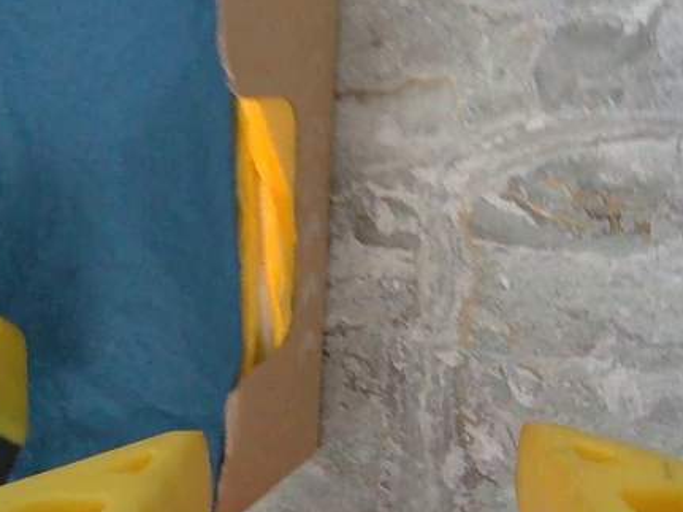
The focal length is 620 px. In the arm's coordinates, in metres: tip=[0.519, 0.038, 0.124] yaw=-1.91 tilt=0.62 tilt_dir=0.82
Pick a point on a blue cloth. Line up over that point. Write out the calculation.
Blue cloth: at (54, 159)
Spot straight below the gripper: (558, 280)
Gap right in the picture ≈ -0.159 m
Gap up in the picture ≈ 0.034 m
Picture right, in the arm's axes = (cos(yaw), sin(yaw)) = (cos(-1.91), sin(-1.91)) = (-0.333, -0.943)
Picture up, in the arm's axes = (-sin(yaw), cos(yaw)) = (0.943, -0.333)
Move = gap right * picture right + gap up * picture up = -0.159 * (-0.333, -0.943) + 0.034 * (0.943, -0.333) = (0.085, 0.139) m
New position = tip + move = (0.519, 0.038) + (0.085, 0.139) = (0.604, 0.177) m
Distance to move = sqrt(0.085^2 + 0.139^2) = 0.163 m
Lined up already (within 0.02 m)? 0.163 >= 0.02, so no
